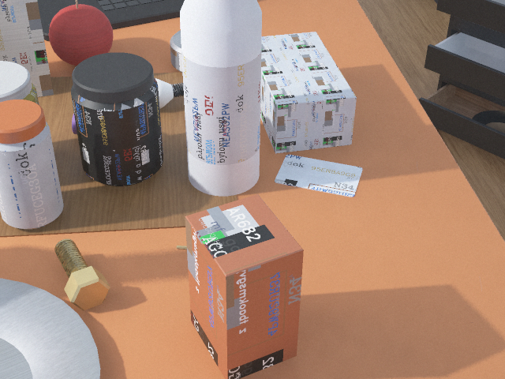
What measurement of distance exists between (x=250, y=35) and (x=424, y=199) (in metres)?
0.25

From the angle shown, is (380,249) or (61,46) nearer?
(380,249)

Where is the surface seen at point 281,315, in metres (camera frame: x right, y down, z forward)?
(0.022, 0.097, 0.590)

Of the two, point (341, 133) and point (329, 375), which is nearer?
point (329, 375)

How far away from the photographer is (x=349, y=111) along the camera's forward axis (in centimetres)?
84.4

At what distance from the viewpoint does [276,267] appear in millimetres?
555

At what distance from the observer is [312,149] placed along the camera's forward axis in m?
0.86

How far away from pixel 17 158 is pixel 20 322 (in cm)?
14.8

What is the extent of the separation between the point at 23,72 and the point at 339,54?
448mm

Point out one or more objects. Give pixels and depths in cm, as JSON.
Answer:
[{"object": "jar", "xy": [27, 166], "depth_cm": 70.1}, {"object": "box", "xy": [304, 95], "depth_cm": 83.6}]

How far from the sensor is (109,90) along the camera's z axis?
2.409 feet

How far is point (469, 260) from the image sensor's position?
72.3 centimetres

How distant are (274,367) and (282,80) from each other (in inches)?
14.10

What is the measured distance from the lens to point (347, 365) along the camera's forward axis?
62.4 centimetres

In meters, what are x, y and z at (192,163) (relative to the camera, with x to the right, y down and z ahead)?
(-0.062, -0.026, 0.790)

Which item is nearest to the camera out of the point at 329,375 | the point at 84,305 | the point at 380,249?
the point at 329,375

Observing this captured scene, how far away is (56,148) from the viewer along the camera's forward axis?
0.86 metres

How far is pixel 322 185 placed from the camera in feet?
2.66
